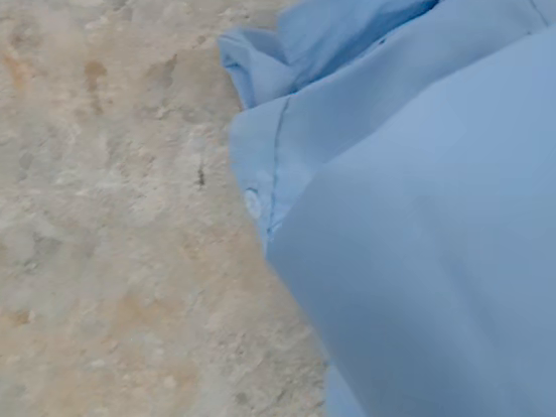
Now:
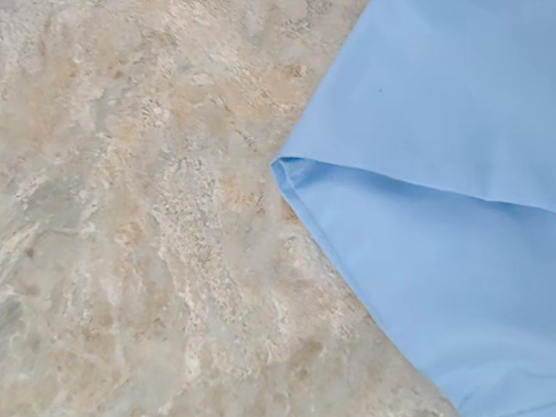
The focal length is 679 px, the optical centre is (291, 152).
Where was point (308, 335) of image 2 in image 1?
out of view
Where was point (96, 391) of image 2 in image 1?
out of view
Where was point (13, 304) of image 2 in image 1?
out of view
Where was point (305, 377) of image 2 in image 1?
out of view
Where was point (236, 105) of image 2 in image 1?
out of view
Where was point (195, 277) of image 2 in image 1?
out of view
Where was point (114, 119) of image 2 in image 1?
out of view
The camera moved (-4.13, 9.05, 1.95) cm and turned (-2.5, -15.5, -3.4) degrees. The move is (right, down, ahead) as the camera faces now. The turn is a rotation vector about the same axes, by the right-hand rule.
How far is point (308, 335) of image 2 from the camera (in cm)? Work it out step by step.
Same point in image 1: out of view, so can't triangulate
Depth ≈ 29.3 cm
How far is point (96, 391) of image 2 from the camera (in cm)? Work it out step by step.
Same point in image 1: out of view, so can't triangulate
Depth ≈ 30.6 cm
